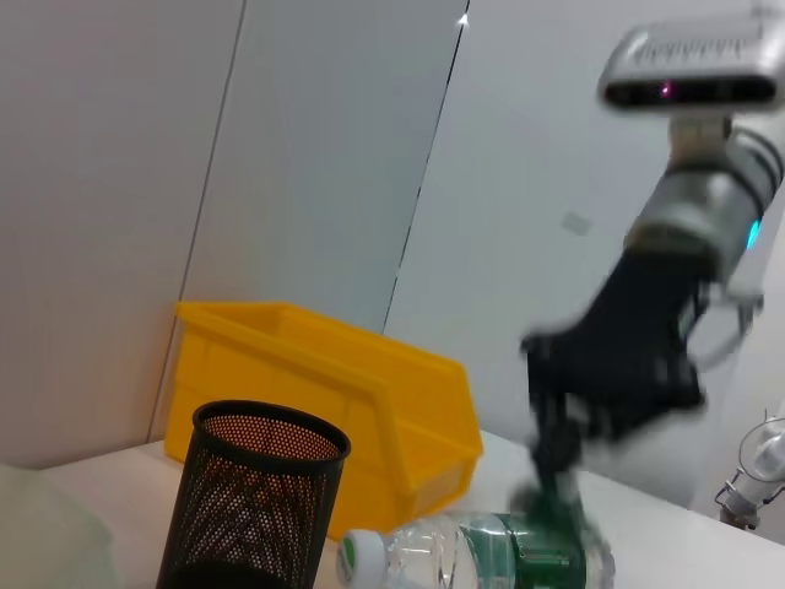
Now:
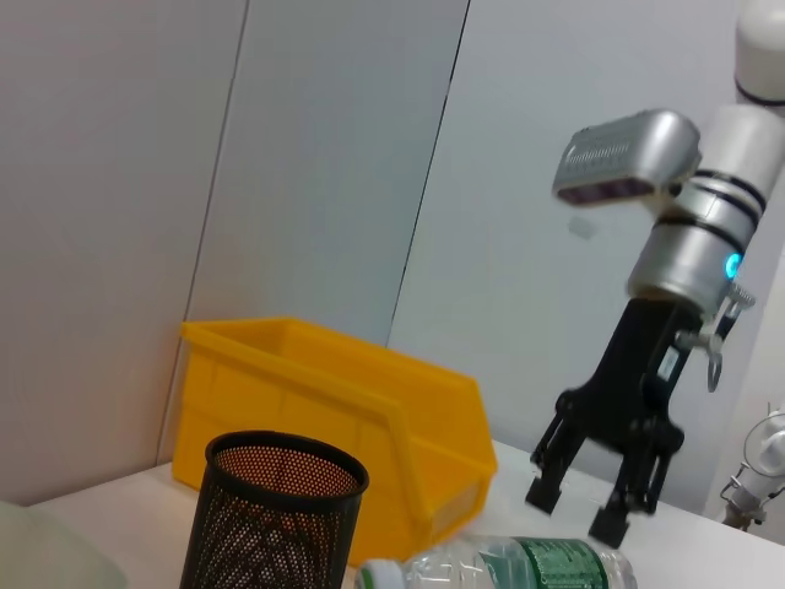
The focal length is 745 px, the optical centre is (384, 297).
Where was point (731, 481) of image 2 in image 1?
[726, 486]
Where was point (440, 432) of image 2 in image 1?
[428, 416]
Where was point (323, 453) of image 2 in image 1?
[308, 424]
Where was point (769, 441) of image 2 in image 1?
[765, 446]
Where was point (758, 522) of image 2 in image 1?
[752, 527]
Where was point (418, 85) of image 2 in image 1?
[417, 79]
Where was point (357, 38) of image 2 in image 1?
[356, 30]
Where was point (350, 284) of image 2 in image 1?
[345, 273]
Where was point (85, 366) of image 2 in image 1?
[80, 340]
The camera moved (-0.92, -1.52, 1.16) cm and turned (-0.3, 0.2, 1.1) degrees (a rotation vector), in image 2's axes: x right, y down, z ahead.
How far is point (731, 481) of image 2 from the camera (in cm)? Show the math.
Same point in image 1: (726, 486)
Lens distortion: small
With the camera's turn undone = (726, 486) rotated by (0.3, -0.2, -1.1) degrees = (726, 475)
Disparity in y = 475 - 481 = -6 px, too small to triangulate
Depth by eye ≈ 204.7 cm
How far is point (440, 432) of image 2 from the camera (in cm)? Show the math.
Same point in image 1: (428, 416)
Lens distortion: small
With the camera's turn undone = (428, 416) rotated by (0.3, -0.2, -1.1) degrees = (428, 411)
Disparity in y = 411 - 432 = -21 px
Pixels from centre = 411 - 297 = 114 px
Depth = (focal length × move down - pixels from centre × move ahead) / disparity = (745 × (-1.52) - 114 × 1.16) / (-21) = (-1132.4 - 132.24) / (-21) = -1264.64 / (-21) = 60.2 cm
